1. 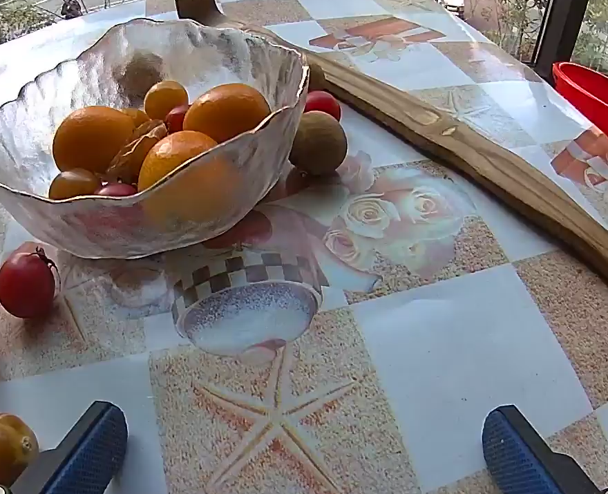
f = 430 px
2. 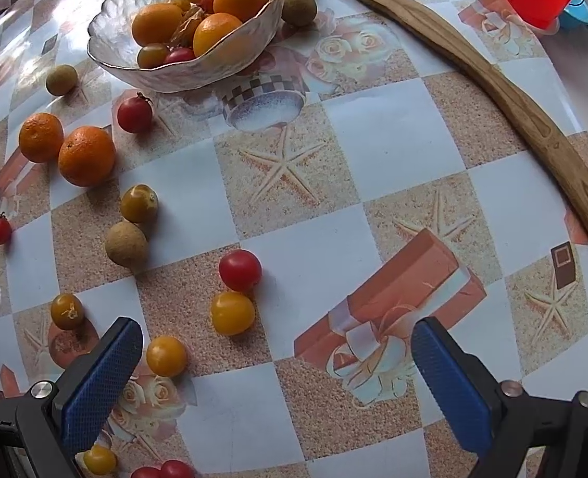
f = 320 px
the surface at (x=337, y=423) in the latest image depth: 14.6cm
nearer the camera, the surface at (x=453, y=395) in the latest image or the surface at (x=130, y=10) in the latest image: the surface at (x=453, y=395) in the latest image
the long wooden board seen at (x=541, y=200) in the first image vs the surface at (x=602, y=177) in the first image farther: the surface at (x=602, y=177) in the first image
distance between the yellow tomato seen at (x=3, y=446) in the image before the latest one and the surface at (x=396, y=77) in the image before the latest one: 25.6cm
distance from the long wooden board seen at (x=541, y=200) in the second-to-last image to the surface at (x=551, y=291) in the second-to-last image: 4.1cm
